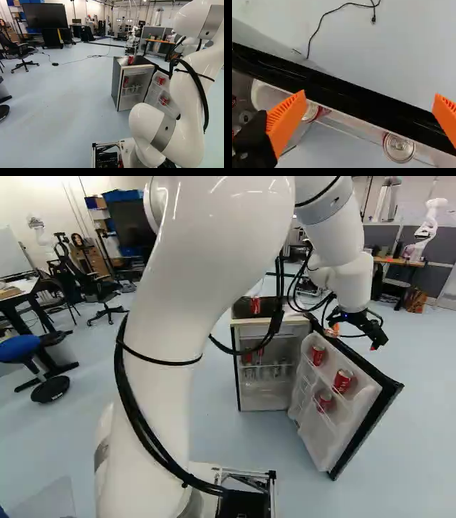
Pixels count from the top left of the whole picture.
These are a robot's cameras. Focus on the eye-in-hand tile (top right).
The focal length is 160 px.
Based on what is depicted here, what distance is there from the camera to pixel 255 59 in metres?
0.260

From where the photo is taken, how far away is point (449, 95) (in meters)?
0.923

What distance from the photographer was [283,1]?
3.880 ft

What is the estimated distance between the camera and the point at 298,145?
3.382ft

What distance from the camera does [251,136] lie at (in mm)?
131

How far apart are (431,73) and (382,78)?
31.5 cm

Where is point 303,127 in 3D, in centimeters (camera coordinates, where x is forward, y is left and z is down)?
(95.1, 21.1, 22.9)

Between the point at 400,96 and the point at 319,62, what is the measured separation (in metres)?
0.580

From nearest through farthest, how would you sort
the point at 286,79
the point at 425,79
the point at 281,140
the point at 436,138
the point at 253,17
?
the point at 281,140, the point at 436,138, the point at 286,79, the point at 425,79, the point at 253,17

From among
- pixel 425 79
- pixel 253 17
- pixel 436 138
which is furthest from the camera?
pixel 253 17

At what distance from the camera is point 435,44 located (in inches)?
37.59

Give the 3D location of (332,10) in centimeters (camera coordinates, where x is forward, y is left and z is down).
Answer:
(110.7, 8.7, -51.9)

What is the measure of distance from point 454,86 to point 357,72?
626 millimetres

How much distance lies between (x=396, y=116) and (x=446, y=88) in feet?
2.998

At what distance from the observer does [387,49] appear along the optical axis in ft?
3.333

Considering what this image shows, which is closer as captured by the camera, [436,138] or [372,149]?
[436,138]

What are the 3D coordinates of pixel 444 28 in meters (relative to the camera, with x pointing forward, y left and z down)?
(0.946, -0.675, -0.367)

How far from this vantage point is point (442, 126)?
0.154m

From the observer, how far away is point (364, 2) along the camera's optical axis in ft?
3.489

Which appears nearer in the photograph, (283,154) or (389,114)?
(389,114)

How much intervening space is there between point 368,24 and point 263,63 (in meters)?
0.920

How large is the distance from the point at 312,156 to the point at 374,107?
35.27 inches

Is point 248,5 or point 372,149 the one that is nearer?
point 372,149
